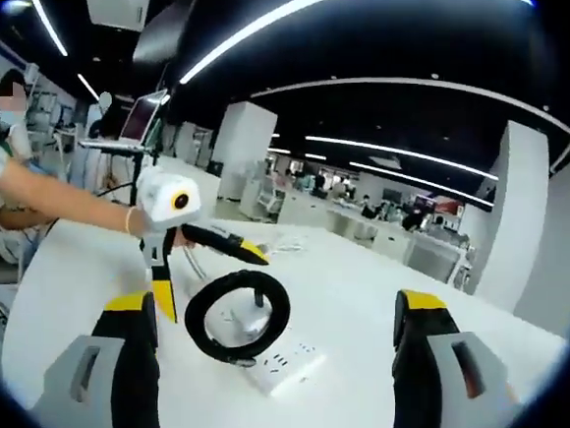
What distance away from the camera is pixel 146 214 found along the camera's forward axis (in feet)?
0.767

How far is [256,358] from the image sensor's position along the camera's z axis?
0.187 m

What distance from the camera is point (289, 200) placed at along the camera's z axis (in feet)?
10.277

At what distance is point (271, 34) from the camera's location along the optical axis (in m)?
2.076

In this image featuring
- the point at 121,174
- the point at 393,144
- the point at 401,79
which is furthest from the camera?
the point at 393,144

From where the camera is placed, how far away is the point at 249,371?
0.598 feet

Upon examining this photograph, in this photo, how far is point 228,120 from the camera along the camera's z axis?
4589mm

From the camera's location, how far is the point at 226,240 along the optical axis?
29.8cm

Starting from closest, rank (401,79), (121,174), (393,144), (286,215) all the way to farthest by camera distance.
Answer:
(121,174) → (401,79) → (286,215) → (393,144)

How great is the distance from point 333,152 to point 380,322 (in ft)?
16.962

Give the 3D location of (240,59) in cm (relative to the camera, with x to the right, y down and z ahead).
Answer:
(-76.0, -271.5, 285.1)

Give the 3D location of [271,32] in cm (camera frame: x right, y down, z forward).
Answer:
(-14.8, -247.4, 203.4)

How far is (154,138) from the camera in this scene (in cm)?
128.2

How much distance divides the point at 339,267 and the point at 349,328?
0.303m

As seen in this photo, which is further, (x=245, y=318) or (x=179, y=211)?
(x=179, y=211)

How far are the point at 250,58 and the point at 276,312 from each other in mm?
3809

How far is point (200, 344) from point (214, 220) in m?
0.596

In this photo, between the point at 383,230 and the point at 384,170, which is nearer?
the point at 383,230

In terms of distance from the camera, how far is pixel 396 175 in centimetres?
482.5

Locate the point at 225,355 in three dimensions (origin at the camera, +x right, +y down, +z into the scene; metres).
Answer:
(-0.050, 0.125, 0.146)

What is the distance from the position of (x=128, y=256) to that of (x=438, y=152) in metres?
4.857

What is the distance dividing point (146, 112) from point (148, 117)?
0.056 metres

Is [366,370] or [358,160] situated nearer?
[366,370]
